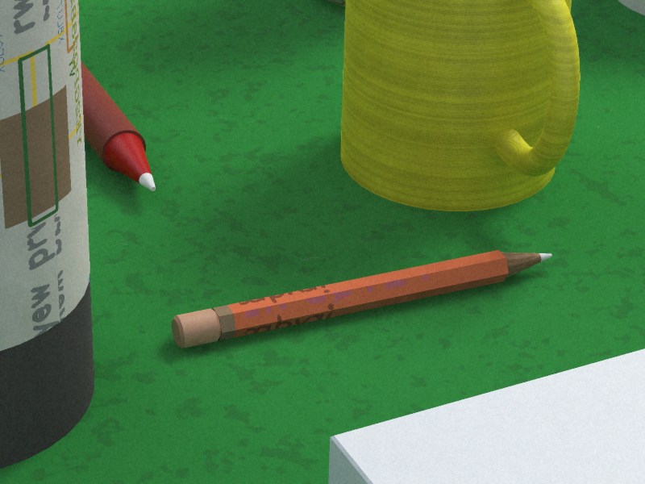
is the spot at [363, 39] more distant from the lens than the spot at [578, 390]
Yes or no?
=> Yes
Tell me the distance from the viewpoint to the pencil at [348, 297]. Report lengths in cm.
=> 63 cm
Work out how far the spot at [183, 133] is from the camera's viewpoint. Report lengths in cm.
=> 74 cm
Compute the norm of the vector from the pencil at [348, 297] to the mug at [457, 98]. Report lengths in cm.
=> 9 cm
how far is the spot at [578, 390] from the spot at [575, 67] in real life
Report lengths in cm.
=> 13 cm
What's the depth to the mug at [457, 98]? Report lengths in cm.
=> 67 cm
